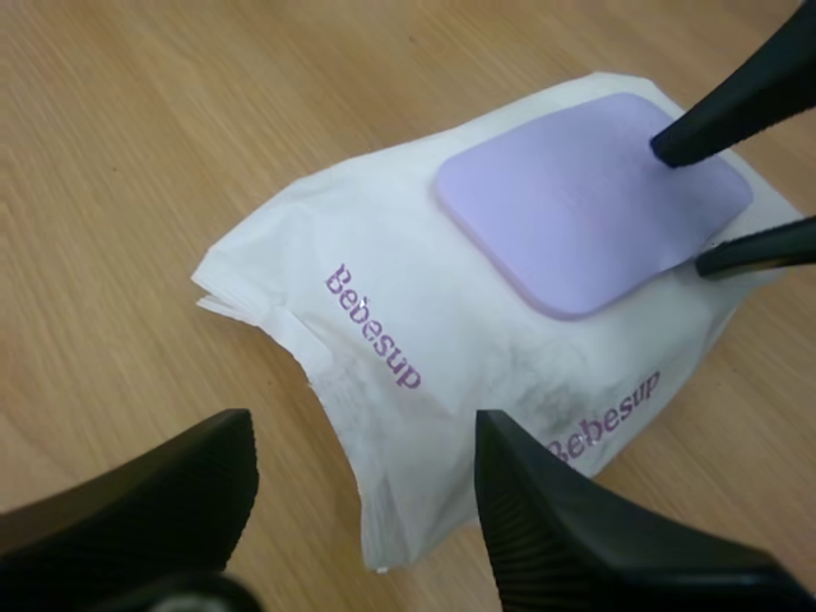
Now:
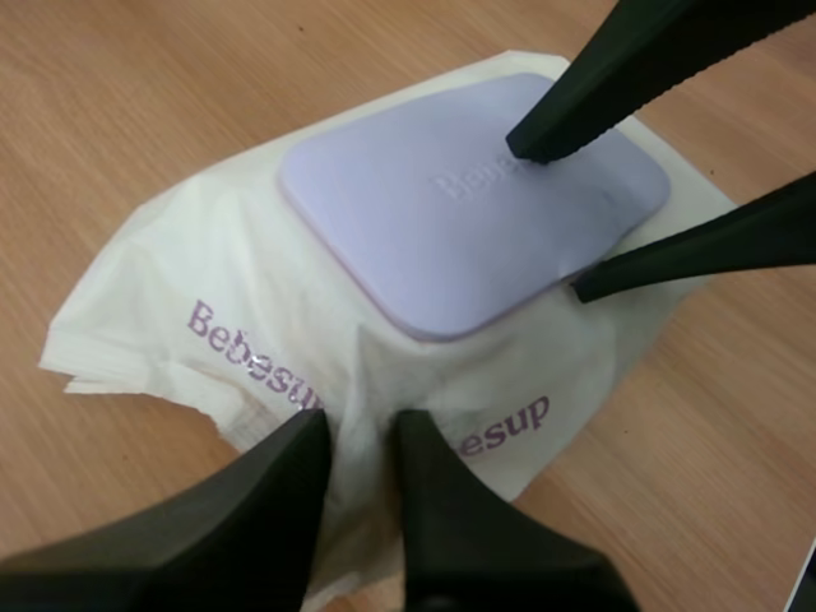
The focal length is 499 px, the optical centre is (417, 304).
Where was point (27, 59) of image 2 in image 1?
[189, 49]
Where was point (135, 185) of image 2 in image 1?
[274, 161]
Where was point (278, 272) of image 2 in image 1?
[428, 235]
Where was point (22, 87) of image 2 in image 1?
[185, 72]
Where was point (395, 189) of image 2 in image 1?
[526, 179]
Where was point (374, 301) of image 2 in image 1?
[506, 265]
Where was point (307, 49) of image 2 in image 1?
[418, 57]
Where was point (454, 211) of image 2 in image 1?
[572, 201]
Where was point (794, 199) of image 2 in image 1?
out of view
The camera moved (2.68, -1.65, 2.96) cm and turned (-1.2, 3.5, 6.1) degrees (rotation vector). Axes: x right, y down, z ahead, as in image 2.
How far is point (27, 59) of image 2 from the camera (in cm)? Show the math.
Match in image 1: (189, 49)
Lens distortion: small
Without the rotation = (189, 49) rotated by (1.2, -3.5, -6.1) degrees = (120, 56)
Disparity in x = 120 - 27 = 93 px
Pixels from centre = 120 - 417 = -297 px
Depth = (focal length × move right - pixels from centre × move ahead) / disparity = (499 × 2.68 - (-297) × 2.96) / 93 = (1337.32 - (-879.12)) / 93 = 2216.44 / 93 = 23.8 cm
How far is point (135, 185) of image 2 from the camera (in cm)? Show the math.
Match in image 1: (274, 161)
Lens distortion: small
Without the rotation = (274, 161) rotated by (1.2, -3.5, -6.1) degrees = (224, 165)
Disparity in x = 224 - 135 = 89 px
Pixels from centre = 224 - 417 = -193 px
Depth = (focal length × move right - pixels from centre × move ahead) / disparity = (499 × 2.68 - (-193) × 2.96) / 89 = (1337.32 - (-571.28)) / 89 = 1908.6 / 89 = 21.4 cm
